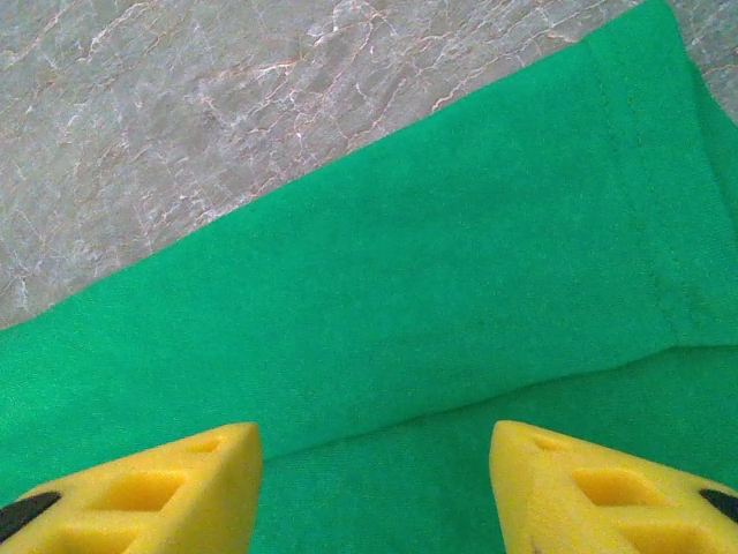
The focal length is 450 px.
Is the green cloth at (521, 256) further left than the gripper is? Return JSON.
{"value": false}

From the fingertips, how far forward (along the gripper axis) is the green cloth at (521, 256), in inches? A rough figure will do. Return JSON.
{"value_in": 2}

